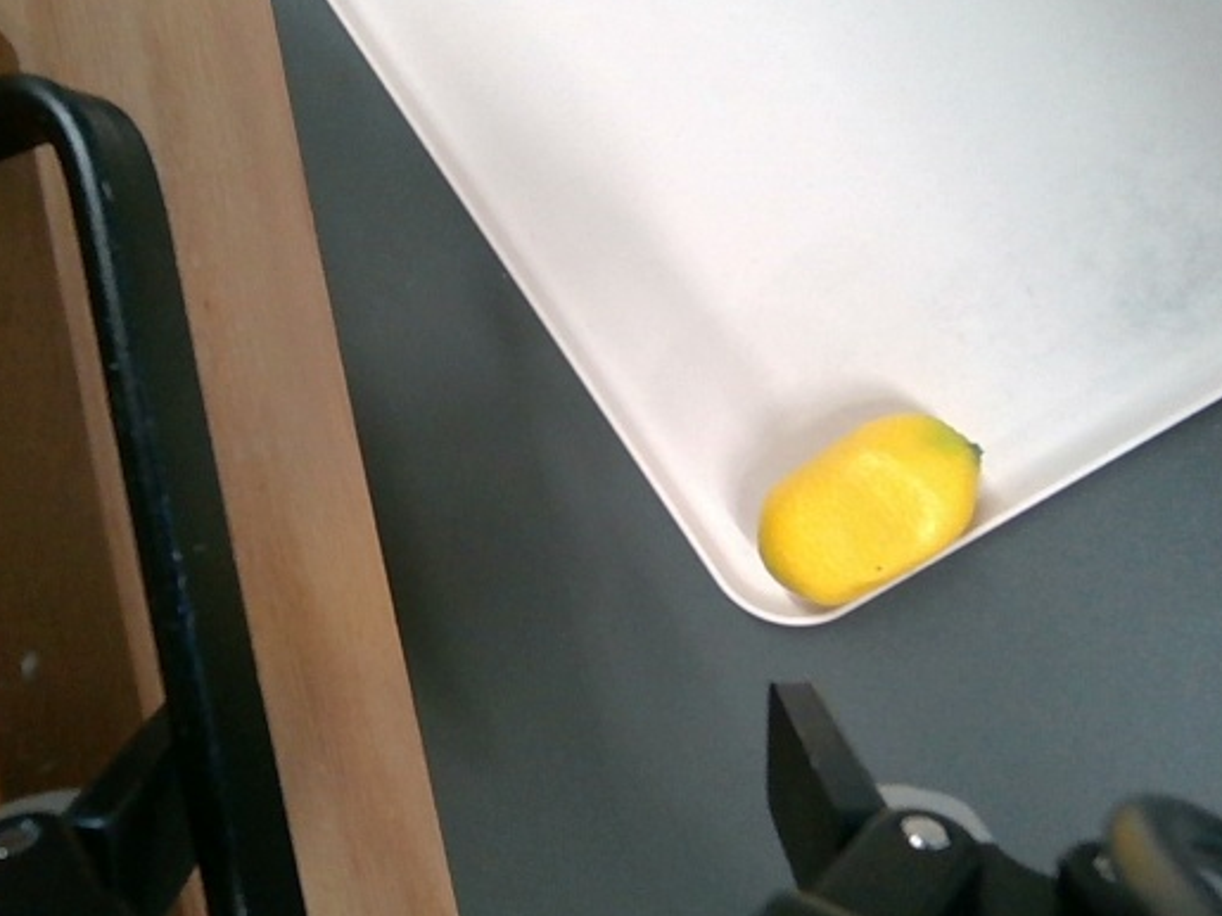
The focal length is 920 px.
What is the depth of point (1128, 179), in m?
0.315
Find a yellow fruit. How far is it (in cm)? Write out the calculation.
Pixel: (886, 497)
Edges: (772, 571), (970, 444)
Span in the image = sqrt((970 - 772)**2 + (571 - 444)**2) = 235 px
Actual span ~ 8.0 cm
Depth = focal length * actual span / span in the image = 920 * 8.0 / 235 = 31.3 cm
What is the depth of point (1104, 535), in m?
0.325
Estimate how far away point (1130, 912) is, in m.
0.082
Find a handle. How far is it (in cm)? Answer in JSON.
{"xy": [1, 117], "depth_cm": 13.7}
